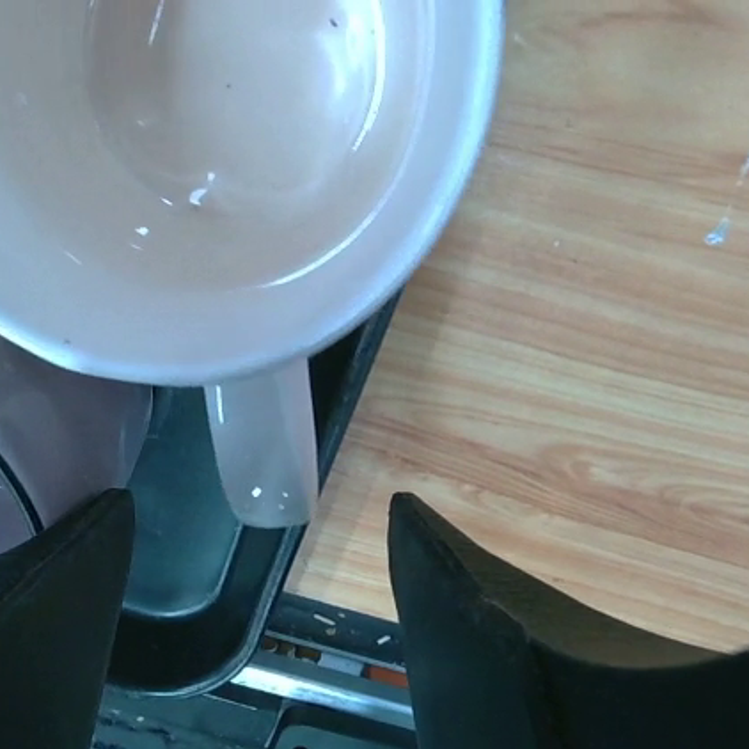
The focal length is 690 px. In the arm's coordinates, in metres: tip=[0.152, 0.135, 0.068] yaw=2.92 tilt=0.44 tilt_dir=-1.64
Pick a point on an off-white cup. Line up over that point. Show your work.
Off-white cup: pixel (164, 190)
Going straight down, the gripper lands at: (279, 407)
Gap right in the picture ≈ -0.029 m
Gap up in the picture ≈ 0.060 m
Picture right, in the arm's axes = (cos(yaw), sin(yaw)) = (cos(2.92), sin(2.92)) = (-0.976, 0.220)
Picture up, in the arm's axes = (-sin(yaw), cos(yaw)) = (-0.220, -0.976)
Move = gap right × picture right + gap up × picture up = -0.029 × (-0.976, 0.220) + 0.060 × (-0.220, -0.976) = (0.015, -0.065) m
Target = tip + move = (0.152, 0.135) + (0.015, -0.065) = (0.167, 0.070) m
Distance to move = √(0.015² + (-0.065)²) = 0.067 m
Lined up already (within 0.02 m)? 0.067 ≥ 0.02, so no
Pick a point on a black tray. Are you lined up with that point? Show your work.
Black tray: pixel (208, 577)
Going straight down, the gripper lands at: (279, 407)
Gap right in the picture ≈ -0.024 m
Gap up in the picture ≈ -0.064 m
Picture right, in the arm's axes = (cos(yaw), sin(yaw)) = (cos(2.92), sin(2.92)) = (-0.976, 0.220)
Picture up, in the arm's axes = (-sin(yaw), cos(yaw)) = (-0.220, -0.976)
Move = gap right × picture right + gap up × picture up = -0.024 × (-0.976, 0.220) + (-0.064) × (-0.220, -0.976) = (0.038, 0.057) m
Target = tip + move = (0.152, 0.135) + (0.038, 0.057) = (0.190, 0.192) m
Distance to move = √(0.038² + 0.057²) = 0.069 m
Lined up (within 0.02 m)? 0.069 ≥ 0.02, so no
